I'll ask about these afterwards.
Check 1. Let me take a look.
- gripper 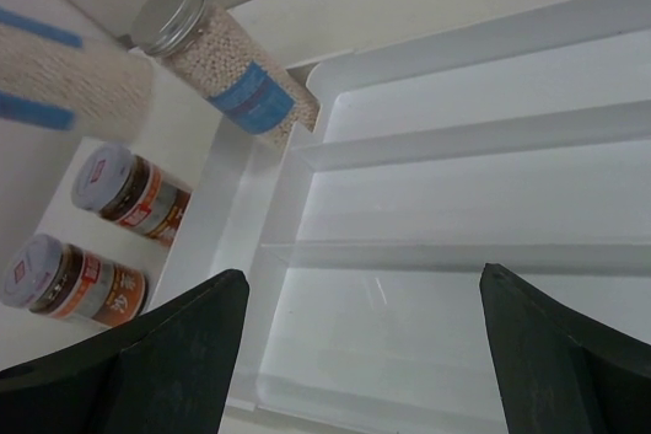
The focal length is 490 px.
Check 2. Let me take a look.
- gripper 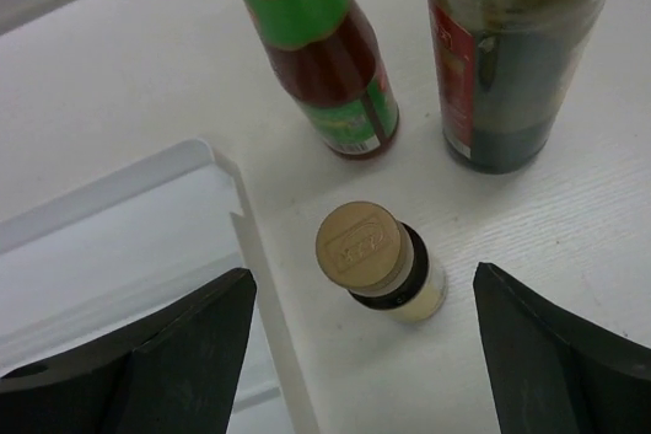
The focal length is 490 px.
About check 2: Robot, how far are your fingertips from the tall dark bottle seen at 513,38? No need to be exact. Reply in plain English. Straight-line range from the fingertips to the tall dark bottle seen at 513,38: 9 cm.
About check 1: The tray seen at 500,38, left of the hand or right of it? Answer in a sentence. Relative to my fingers, the tray seen at 500,38 is on my right.
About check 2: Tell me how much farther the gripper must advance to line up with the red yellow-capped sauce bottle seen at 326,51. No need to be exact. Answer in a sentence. The axial distance from the jaws to the red yellow-capped sauce bottle seen at 326,51 is 10 cm.
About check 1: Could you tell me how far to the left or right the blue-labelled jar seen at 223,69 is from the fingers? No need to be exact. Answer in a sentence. The lateral shift required before the jaws line up with the blue-labelled jar seen at 223,69 is 10 cm to the left.
